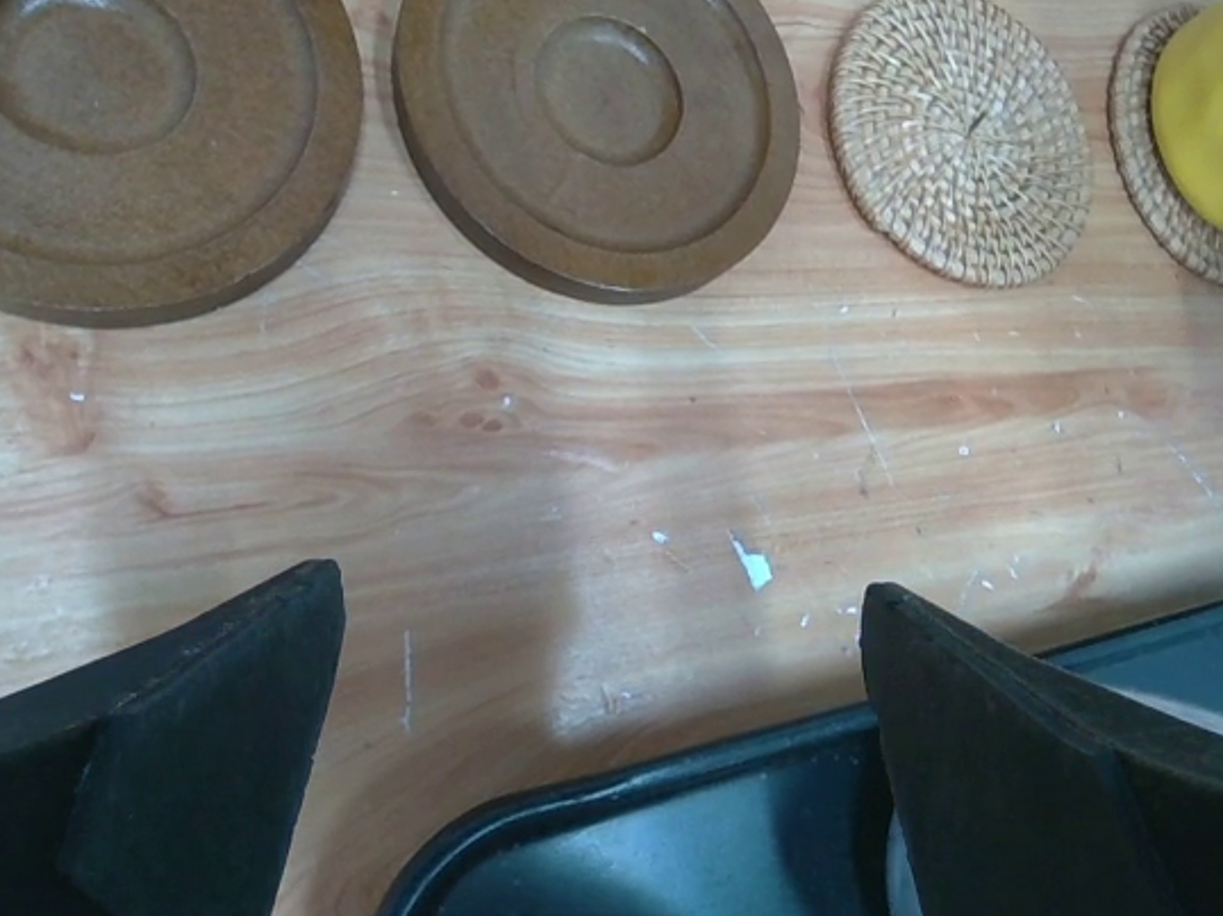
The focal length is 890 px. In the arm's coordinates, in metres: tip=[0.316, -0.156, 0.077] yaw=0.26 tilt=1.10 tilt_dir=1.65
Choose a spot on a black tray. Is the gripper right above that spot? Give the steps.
Black tray: pixel (733, 855)
Going straight down, the gripper lands at: (505, 609)
Gap right in the image ≈ 0.061 m
Gap up in the image ≈ -0.058 m
Image right, in the arm's axes = (cos(yaw), sin(yaw)) = (cos(0.26), sin(0.26)) = (0.966, 0.257)
Image up, in the arm's axes = (-sin(yaw), cos(yaw)) = (-0.257, 0.966)
Move = gap right · image right + gap up · image up = 0.061 · (0.966, 0.257) + (-0.058) · (-0.257, 0.966) = (0.074, -0.040) m
New position = tip + move = (0.316, -0.156) + (0.074, -0.040) = (0.390, -0.196) m
Distance to move = √(0.074² + (-0.040)²) = 0.084 m
Lined up (within 0.02 m)? 0.084 ≥ 0.02, so no
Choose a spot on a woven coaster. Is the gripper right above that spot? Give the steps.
Woven coaster: pixel (960, 144)
Going straight down, the gripper lands at: (505, 609)
Gap right in the image ≈ 0.133 m
Gap up in the image ≈ 0.147 m
Image right, in the arm's axes = (cos(yaw), sin(yaw)) = (cos(0.26), sin(0.26)) = (0.966, 0.257)
Image up, in the arm's axes = (-sin(yaw), cos(yaw)) = (-0.257, 0.966)
Move = gap right · image right + gap up · image up = 0.133 · (0.966, 0.257) + 0.147 · (-0.257, 0.966) = (0.091, 0.176) m
New position = tip + move = (0.316, -0.156) + (0.091, 0.176) = (0.407, 0.020) m
Distance to move = √(0.091² + 0.176²) = 0.198 m
Lined up (within 0.02 m)? 0.198 ≥ 0.02, so no
